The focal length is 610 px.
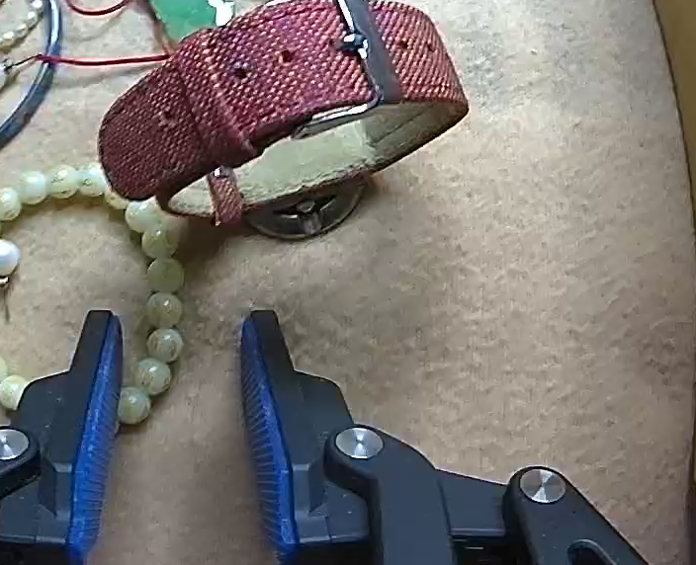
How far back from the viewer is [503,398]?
0.128m

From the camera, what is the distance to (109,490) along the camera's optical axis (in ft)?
0.402

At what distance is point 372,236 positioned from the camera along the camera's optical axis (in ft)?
0.431

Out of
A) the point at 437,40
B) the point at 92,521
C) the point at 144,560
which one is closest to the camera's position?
the point at 92,521

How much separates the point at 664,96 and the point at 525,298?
0.214ft

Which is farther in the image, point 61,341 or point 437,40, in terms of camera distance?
point 61,341

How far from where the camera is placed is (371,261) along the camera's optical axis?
0.131m

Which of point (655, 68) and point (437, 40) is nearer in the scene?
point (437, 40)

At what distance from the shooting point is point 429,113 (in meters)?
0.111

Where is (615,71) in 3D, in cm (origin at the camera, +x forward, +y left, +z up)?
(13.8, -7.1, 4.8)

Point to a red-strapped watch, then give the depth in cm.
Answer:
(284,89), 7.9 cm

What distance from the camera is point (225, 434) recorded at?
125mm

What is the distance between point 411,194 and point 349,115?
0.053 metres

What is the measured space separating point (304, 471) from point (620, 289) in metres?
0.087

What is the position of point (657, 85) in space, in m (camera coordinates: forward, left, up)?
(0.138, -0.083, 0.045)

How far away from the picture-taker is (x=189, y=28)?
135 mm

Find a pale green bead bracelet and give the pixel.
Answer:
(66, 286)

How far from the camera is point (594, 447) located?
12.8 centimetres
